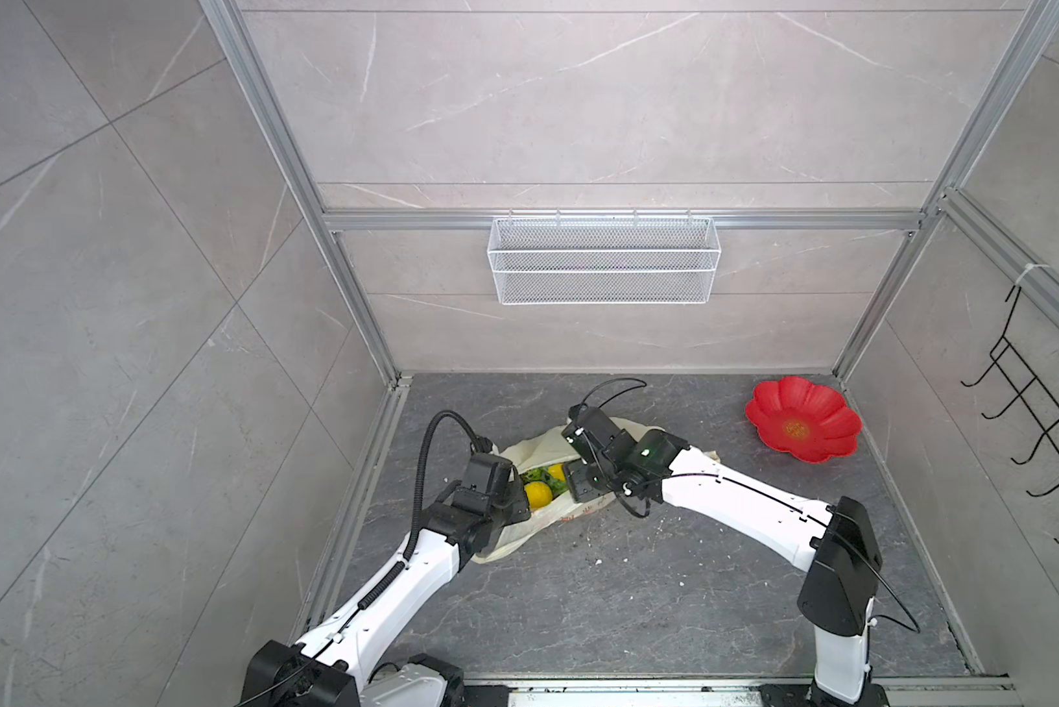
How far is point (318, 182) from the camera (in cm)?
89.5
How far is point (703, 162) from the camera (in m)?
0.866
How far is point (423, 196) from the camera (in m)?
0.914
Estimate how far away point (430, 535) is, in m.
0.566
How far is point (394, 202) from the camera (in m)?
0.923
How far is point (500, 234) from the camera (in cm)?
93.9
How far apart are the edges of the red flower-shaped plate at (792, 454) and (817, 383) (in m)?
0.202
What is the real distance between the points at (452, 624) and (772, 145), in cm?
102.4
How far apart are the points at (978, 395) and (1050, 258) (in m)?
0.245
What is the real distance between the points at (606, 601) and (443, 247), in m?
0.780
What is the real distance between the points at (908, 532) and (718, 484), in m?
0.726
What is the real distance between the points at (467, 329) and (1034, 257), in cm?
108.3
